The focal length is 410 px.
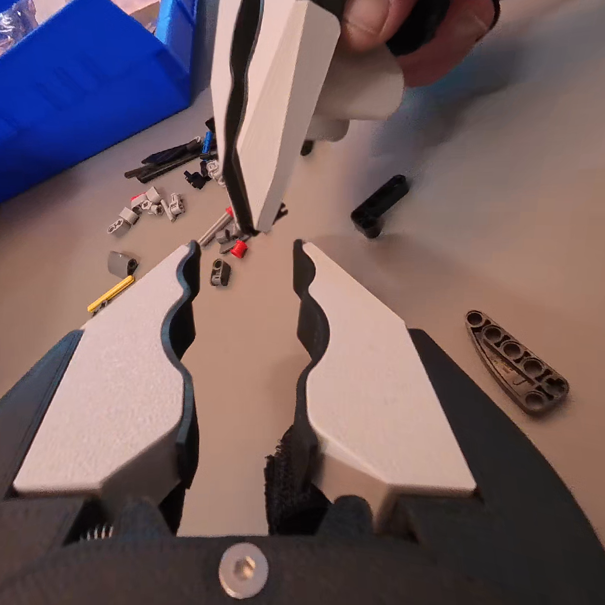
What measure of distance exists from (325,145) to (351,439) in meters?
0.20

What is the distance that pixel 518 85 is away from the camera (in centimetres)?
20.5

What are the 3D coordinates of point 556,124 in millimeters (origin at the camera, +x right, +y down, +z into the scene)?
(107, -78, 191)

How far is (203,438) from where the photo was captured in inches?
7.60

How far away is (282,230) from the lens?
0.23 metres

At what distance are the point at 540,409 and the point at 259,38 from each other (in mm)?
149

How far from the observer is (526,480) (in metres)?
0.07

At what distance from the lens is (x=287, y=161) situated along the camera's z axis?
12.6 cm

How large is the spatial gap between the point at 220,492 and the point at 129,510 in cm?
13.5

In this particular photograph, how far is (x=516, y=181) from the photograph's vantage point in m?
0.19

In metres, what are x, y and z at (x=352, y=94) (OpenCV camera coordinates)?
(0.015, -0.071, 0.138)

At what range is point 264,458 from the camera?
0.18 metres

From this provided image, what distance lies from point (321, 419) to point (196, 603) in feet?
0.11

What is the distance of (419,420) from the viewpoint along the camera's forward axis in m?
0.08

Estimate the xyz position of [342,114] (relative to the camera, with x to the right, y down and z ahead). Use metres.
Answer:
(0.012, -0.064, 0.138)

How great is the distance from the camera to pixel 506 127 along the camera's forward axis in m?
0.20
